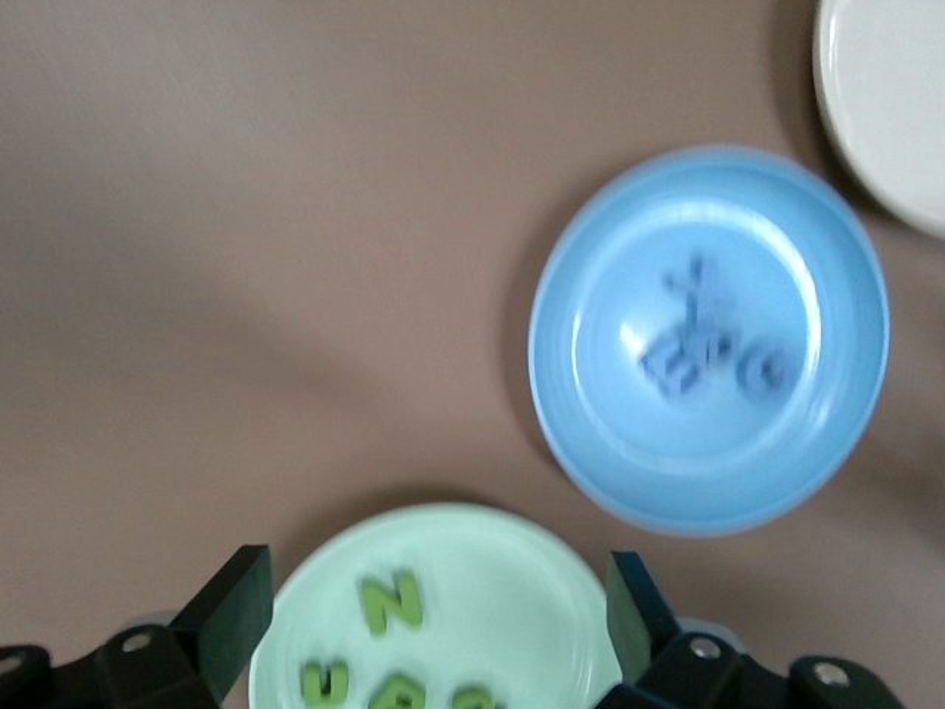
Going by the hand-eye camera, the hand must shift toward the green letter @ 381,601 down.
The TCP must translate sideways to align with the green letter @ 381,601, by 4.1 cm left.
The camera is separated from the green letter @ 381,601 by 30.5 cm.
